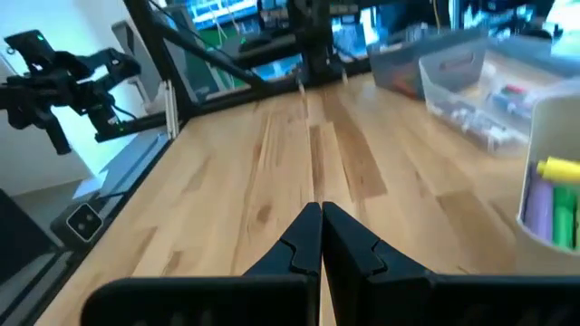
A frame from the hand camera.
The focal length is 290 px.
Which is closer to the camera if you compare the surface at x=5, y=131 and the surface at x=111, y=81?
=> The surface at x=111, y=81
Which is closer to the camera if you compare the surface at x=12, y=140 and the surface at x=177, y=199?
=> The surface at x=177, y=199
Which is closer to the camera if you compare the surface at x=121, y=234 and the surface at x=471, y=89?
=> The surface at x=121, y=234
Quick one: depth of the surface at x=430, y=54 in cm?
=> 48.9 cm
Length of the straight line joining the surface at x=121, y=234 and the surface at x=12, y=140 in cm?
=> 306.5 cm
